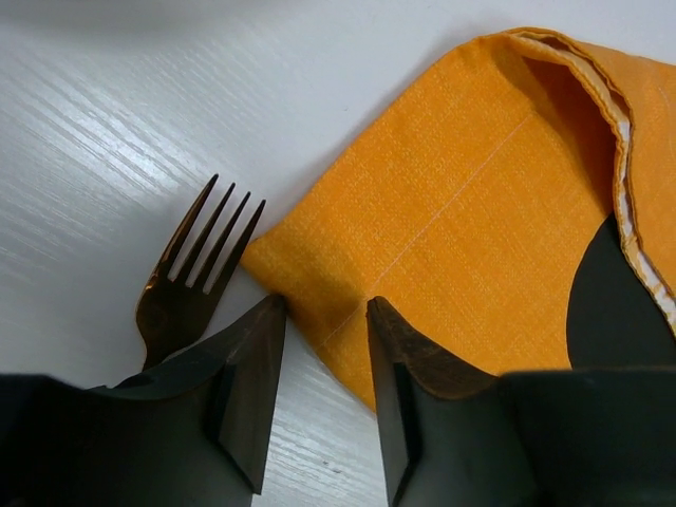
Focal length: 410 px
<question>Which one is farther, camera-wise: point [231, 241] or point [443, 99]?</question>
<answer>Point [443, 99] lies farther out.</answer>
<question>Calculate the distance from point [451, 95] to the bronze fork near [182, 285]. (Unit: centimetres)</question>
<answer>Around 13.0 centimeters.</answer>
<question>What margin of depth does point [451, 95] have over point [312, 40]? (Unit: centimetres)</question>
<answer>Around 2.3 centimeters, I think.</answer>
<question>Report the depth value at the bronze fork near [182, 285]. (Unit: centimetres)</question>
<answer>Maybe 13.8 centimeters.</answer>
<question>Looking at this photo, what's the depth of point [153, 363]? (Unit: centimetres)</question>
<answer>That's 13.6 centimeters.</answer>
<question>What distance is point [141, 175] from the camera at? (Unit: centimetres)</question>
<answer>Close to 13.1 centimeters.</answer>
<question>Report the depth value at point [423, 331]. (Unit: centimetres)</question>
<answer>Its depth is about 17.5 centimeters.</answer>
